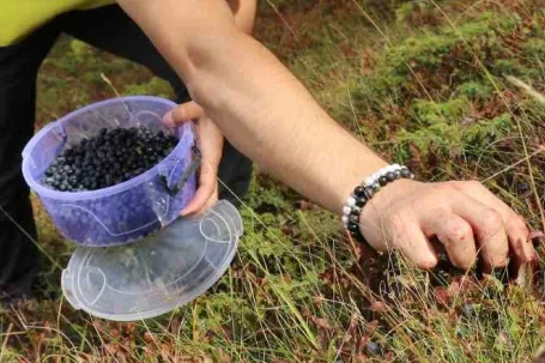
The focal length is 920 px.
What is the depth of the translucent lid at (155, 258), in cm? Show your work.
Endpoints: (63, 294), (242, 234)
Real size ~ 23.5 cm
Apparent size = sqrt((242 - 63)**2 + (294 - 234)**2) = 189 px
Depth = focal length * real size / apparent size = 920 * 23.5 / 189 = 114.4 cm
